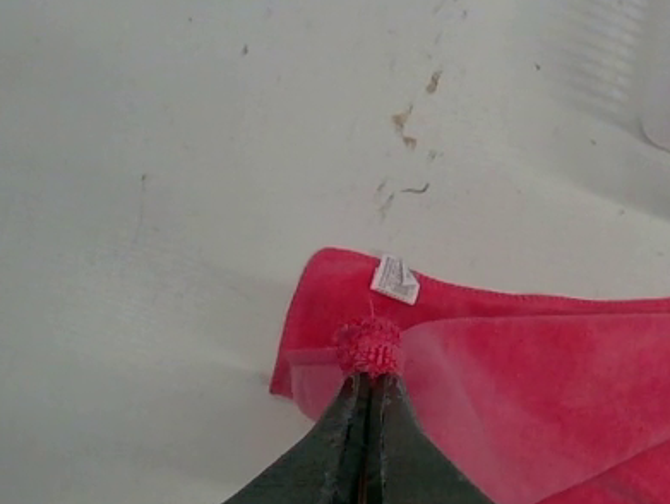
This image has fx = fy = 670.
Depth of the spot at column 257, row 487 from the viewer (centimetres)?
about 9cm
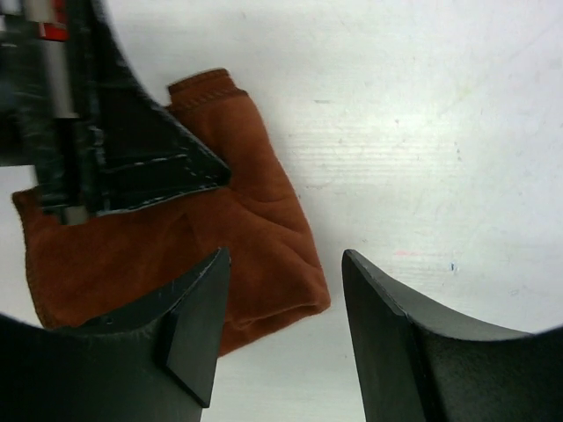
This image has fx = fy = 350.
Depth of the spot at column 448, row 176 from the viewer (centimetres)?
about 23cm
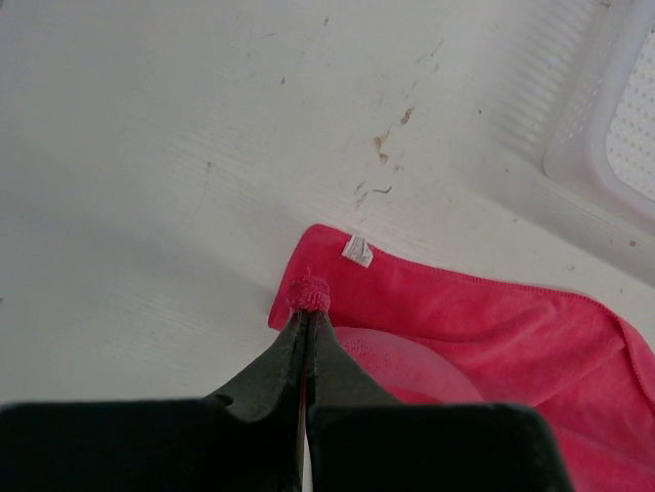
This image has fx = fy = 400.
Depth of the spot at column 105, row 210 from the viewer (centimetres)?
about 30cm
